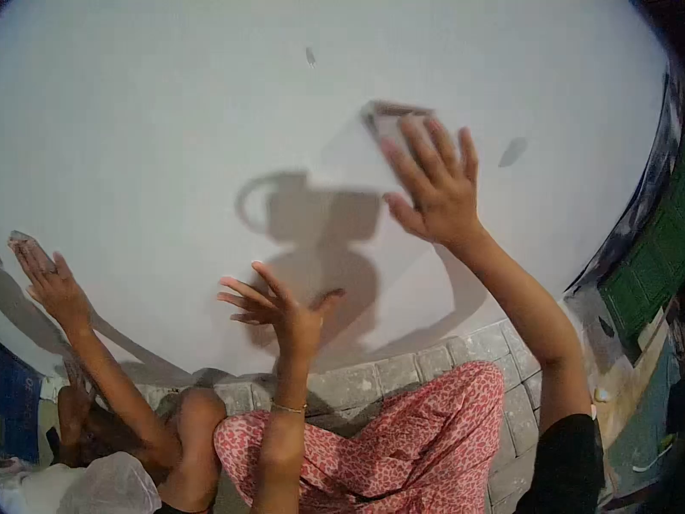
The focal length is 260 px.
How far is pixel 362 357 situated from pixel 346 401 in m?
0.121

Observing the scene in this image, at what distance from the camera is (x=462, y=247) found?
0.933 ft

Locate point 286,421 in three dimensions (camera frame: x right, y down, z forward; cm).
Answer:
(-7.3, 23.0, 31.0)

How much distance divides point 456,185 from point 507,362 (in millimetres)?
683

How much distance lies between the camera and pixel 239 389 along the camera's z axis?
0.581m

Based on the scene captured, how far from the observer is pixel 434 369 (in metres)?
0.644

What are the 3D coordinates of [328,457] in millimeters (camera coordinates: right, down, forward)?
(-16, 349, 359)

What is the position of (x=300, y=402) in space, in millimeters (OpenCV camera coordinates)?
(-54, 202, 323)

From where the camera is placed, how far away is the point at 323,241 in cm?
29.8

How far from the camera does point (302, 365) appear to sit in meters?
0.331

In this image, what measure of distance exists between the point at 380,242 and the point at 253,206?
0.158 m

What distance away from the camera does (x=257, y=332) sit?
42.8cm

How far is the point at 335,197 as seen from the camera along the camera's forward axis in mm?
257

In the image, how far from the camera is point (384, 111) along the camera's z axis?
0.645 ft

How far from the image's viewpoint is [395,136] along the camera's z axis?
0.721 feet
